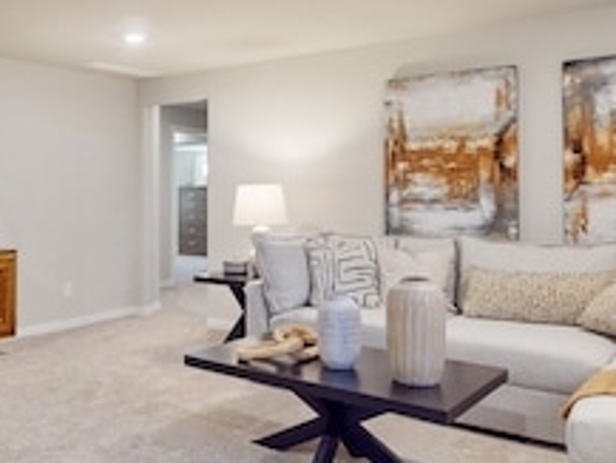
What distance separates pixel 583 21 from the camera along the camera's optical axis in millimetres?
4285

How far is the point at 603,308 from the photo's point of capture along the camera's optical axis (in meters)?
3.52

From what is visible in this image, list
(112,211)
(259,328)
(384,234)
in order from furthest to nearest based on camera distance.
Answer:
(112,211)
(384,234)
(259,328)

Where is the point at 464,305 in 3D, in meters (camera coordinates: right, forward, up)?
(0.80, 4.08, -0.39)

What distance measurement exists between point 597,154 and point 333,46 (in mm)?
1862

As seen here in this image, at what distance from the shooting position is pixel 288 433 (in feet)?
10.1

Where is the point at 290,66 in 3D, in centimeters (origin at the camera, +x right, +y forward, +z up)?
(-17, 537, 126)

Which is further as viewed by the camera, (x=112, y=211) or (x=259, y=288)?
(x=112, y=211)

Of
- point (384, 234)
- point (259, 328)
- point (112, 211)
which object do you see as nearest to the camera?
point (259, 328)

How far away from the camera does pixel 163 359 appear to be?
4.61m

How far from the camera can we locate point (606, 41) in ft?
13.8

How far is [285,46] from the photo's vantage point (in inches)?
197

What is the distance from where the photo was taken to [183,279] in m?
8.93

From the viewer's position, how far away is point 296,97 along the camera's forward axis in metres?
5.37

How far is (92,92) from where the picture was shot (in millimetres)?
5797

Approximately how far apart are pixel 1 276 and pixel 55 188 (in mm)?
1135

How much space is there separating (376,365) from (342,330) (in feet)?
0.75

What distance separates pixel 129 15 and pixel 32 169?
1.92 metres

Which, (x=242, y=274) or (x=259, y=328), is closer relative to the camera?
(x=259, y=328)

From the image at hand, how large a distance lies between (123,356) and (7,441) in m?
1.61

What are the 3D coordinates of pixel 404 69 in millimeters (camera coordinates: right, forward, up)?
(606, 4898, 1108)

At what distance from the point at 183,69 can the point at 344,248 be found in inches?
93.6

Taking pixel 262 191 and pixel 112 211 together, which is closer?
pixel 262 191
